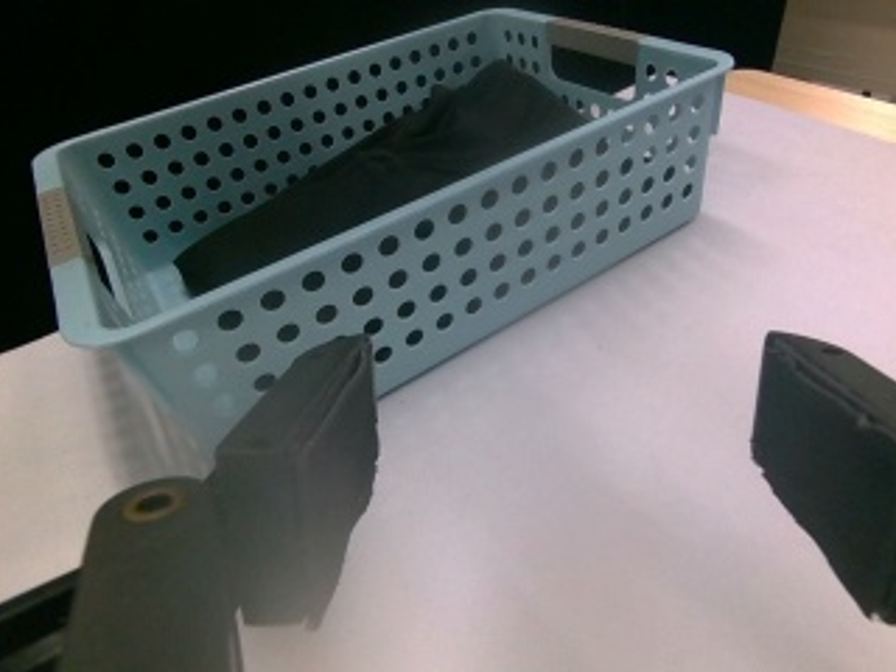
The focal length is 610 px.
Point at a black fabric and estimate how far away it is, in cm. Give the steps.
Location: (480, 121)
Edge pixels: (183, 252), (543, 90)
Span in the image = sqrt((543 - 183)^2 + (252 - 90)^2) = 395 px
True span ≈ 23.4 cm
Distance = focal length * true span / span in the image = 610 * 23.4 / 395 = 36.1 cm
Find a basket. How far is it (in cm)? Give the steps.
Location: (460, 259)
Edge pixels: (60, 319), (717, 113)
Span in the image = sqrt((717 - 60)^2 + (319 - 113)^2) = 689 px
True span ≈ 28.0 cm
Distance = focal length * true span / span in the image = 610 * 28.0 / 689 = 24.8 cm
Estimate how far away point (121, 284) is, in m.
0.27
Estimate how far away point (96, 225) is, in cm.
30.3
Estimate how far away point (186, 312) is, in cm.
18.5
